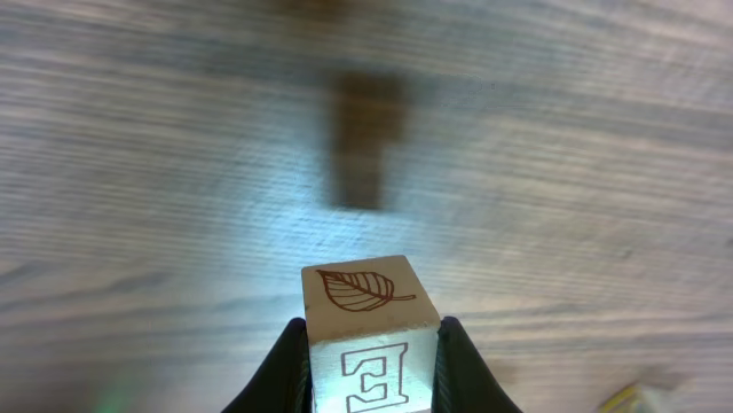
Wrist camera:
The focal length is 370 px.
<question>Is the camera closer to point (x=265, y=388) than to point (x=391, y=186)?</question>
<answer>yes</answer>
<question>Is the camera closer to point (x=667, y=138) than to point (x=110, y=24)?</question>
<answer>no</answer>
<question>From point (x=606, y=162), how far is point (x=110, y=24)? Reply in plain English.</question>
<answer>Somewhere around 15.8 centimetres.</answer>
<question>So how far away from us is point (x=302, y=239) in this picture? Reply in plain English.</question>
<answer>Approximately 14.2 centimetres.</answer>
<question>Depth reading at point (x=348, y=216)? Reply in plain English.</question>
<answer>Estimated at 13.7 centimetres.</answer>
<question>Depth estimate for point (x=606, y=162), please. Reply in plain English.</question>
<answer>The camera is 12.8 centimetres from point (x=606, y=162).</answer>
<question>Please compute the straight-line distance between point (x=302, y=239) and point (x=667, y=138). Reply in plain English.</question>
<answer>Around 13.1 centimetres, point to point.</answer>
